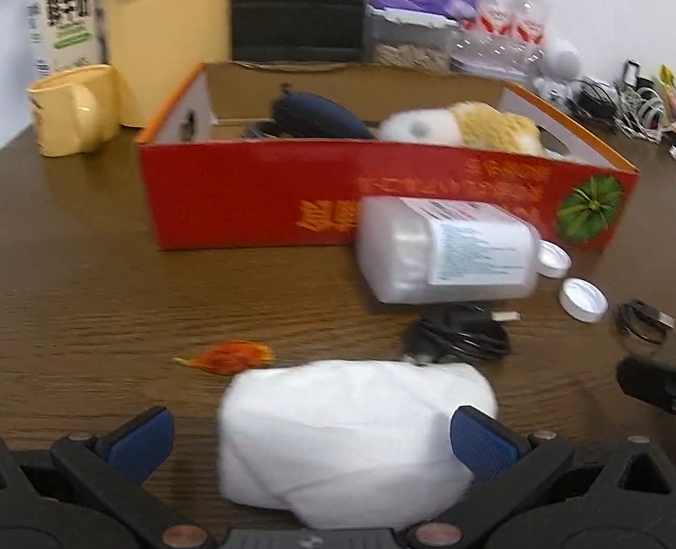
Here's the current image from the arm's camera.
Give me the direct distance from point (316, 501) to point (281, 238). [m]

0.162 meters

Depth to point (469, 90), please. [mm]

428 millimeters

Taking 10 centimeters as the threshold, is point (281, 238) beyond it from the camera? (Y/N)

Y

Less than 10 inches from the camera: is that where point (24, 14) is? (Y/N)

N

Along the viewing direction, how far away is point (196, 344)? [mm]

197 millimeters

